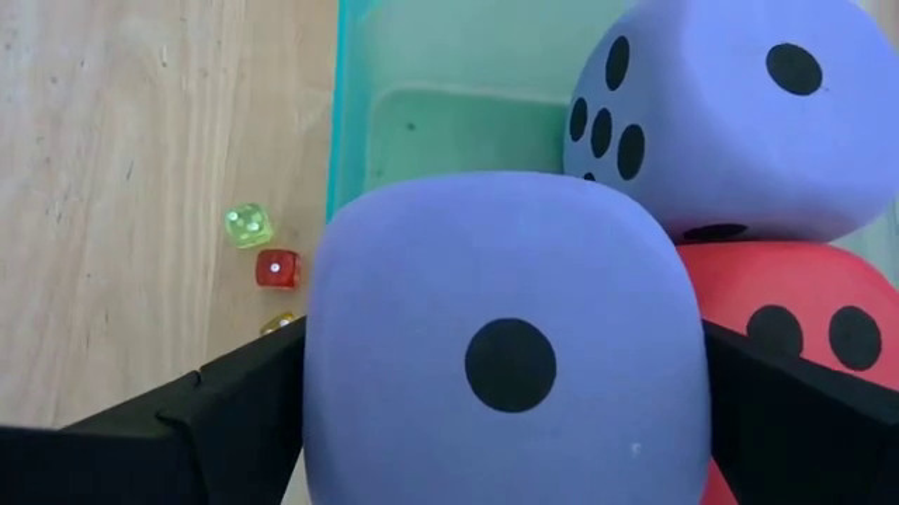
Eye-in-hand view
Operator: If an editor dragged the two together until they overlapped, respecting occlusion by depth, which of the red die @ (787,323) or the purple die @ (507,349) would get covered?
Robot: The red die.
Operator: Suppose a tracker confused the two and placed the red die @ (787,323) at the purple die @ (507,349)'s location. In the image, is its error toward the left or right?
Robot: Left.
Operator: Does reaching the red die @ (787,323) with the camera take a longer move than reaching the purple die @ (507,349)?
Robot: Yes.
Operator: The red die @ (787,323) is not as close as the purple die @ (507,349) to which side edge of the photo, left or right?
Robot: Left.
